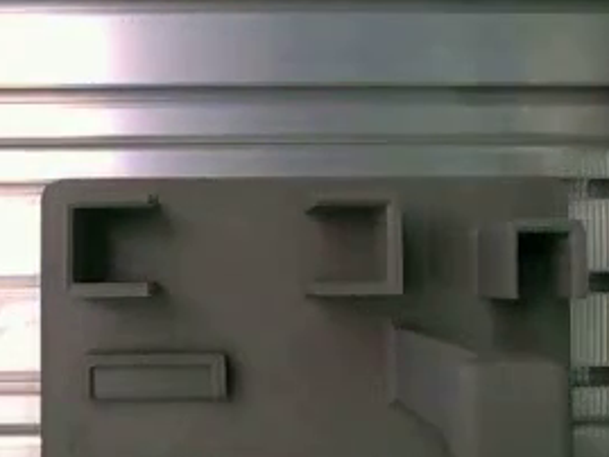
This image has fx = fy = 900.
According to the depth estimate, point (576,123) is 39.0 cm from the camera.
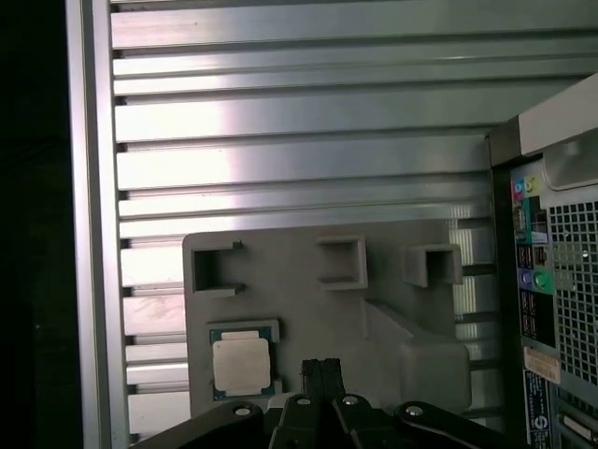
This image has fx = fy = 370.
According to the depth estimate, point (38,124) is 113.2 cm from the camera.
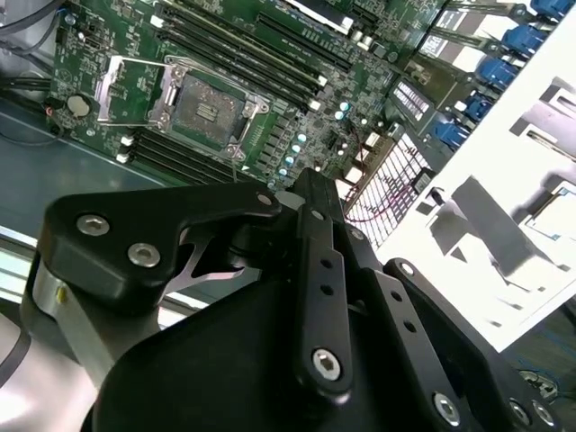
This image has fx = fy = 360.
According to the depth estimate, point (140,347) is 6.1 cm from the camera.
